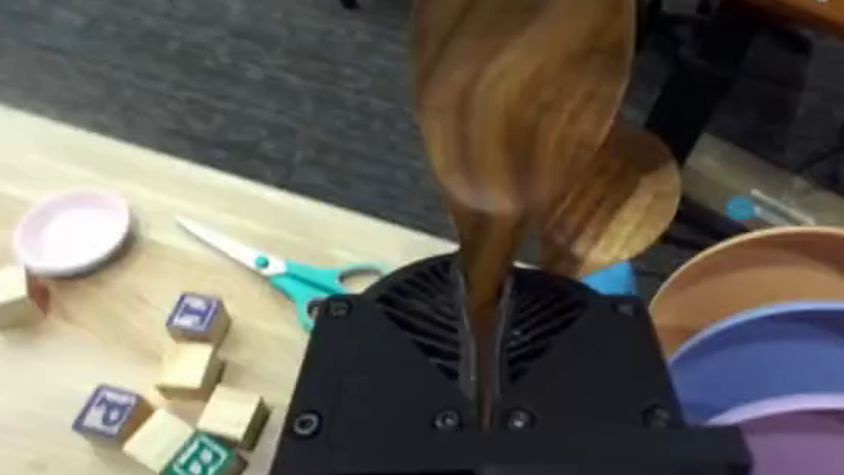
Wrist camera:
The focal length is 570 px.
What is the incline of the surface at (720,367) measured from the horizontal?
About 57°
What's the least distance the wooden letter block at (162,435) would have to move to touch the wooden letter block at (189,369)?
About 15 millimetres
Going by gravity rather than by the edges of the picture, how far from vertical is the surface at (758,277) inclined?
About 27°
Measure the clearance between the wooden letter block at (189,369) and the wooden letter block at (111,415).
About 9 millimetres
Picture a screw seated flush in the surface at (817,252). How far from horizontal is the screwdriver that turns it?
About 4°
